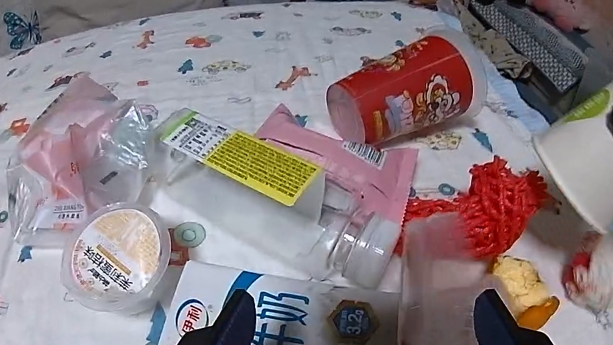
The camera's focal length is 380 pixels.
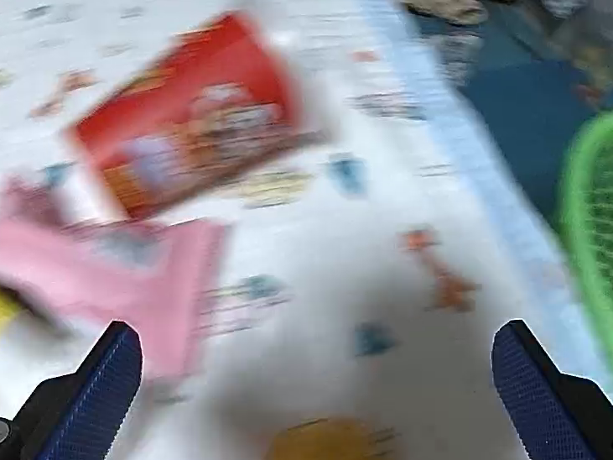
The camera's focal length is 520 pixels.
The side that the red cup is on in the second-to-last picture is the right.
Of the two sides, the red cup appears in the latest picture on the left.
